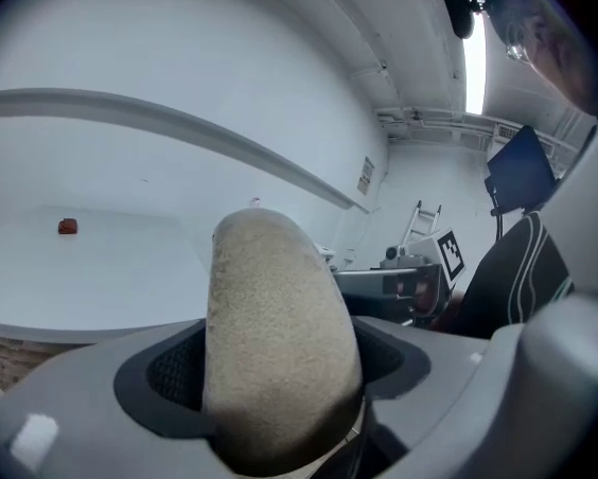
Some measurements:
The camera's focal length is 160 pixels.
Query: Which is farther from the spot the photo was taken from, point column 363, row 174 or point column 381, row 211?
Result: point column 381, row 211
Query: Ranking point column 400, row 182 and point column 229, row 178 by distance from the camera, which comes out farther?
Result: point column 400, row 182
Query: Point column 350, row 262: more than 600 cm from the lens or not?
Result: no
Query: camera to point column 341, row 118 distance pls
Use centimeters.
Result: 151
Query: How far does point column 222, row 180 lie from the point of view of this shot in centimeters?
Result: 107
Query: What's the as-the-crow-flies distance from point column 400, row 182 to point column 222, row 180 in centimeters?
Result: 279
